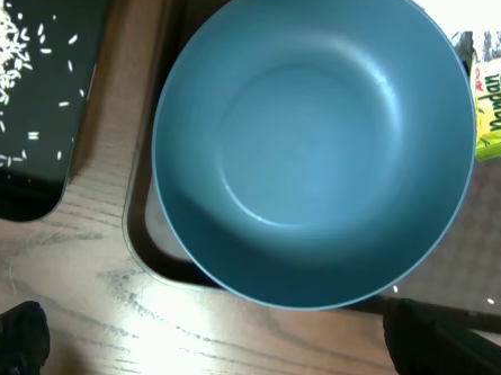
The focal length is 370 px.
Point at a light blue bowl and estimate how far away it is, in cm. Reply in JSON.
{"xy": [313, 154], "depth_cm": 27.1}
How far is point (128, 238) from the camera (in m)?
0.26
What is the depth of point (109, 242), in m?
0.27
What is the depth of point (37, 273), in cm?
26.8
